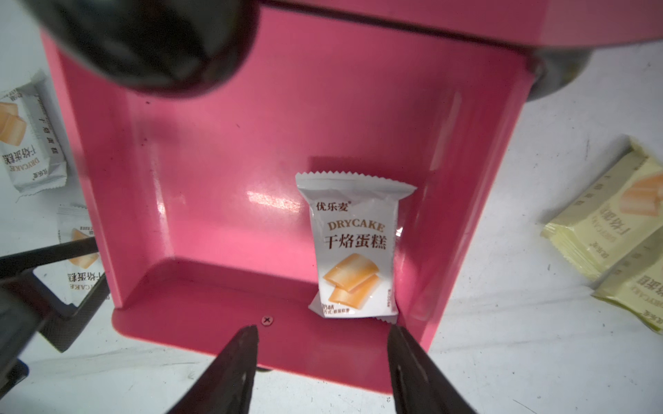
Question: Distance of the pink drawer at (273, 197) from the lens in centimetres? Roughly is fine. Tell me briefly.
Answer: Approximately 15 cm.

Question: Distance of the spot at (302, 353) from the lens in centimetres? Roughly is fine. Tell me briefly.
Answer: Approximately 14 cm.

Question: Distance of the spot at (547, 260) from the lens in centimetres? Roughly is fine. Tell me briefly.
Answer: Approximately 18 cm.

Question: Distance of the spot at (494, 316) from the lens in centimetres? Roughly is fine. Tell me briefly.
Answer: Approximately 19 cm.

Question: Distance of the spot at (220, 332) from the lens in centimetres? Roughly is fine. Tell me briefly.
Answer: Approximately 15 cm.

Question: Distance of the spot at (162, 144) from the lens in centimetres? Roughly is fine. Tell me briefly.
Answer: Approximately 14 cm.

